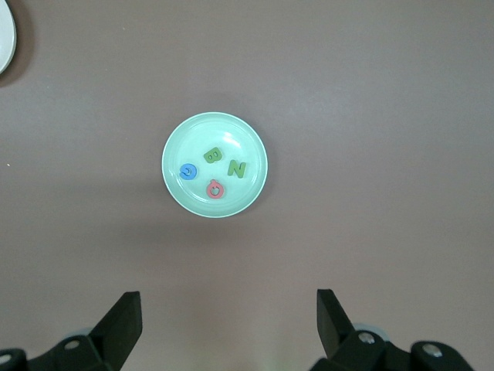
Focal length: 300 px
Operator: depth from camera for the green plate
A rough figure will do. If it isn't there, say "None".
Robot: About 57 cm from the camera.
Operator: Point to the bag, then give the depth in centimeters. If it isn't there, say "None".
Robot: None
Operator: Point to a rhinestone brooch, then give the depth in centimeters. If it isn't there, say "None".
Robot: None
